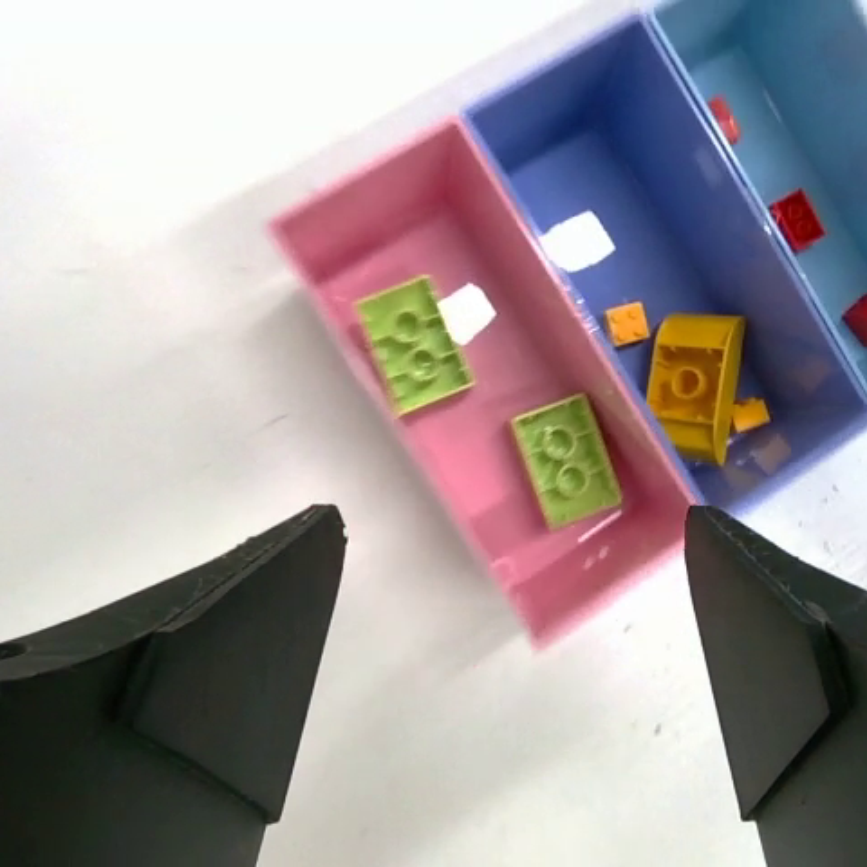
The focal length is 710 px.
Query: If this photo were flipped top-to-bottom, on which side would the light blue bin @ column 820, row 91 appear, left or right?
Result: right
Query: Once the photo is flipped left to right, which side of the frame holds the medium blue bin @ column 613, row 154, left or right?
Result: left
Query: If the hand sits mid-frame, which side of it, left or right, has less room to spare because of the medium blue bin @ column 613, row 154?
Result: right
